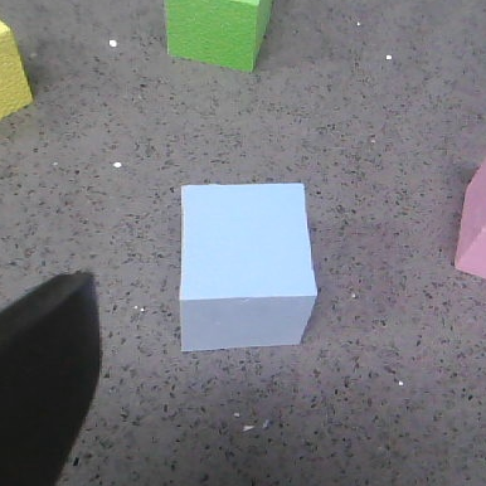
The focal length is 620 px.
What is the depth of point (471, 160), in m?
0.408
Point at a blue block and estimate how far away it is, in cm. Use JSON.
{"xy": [248, 292], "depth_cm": 26.6}
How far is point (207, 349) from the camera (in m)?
0.311
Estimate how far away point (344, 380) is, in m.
0.310
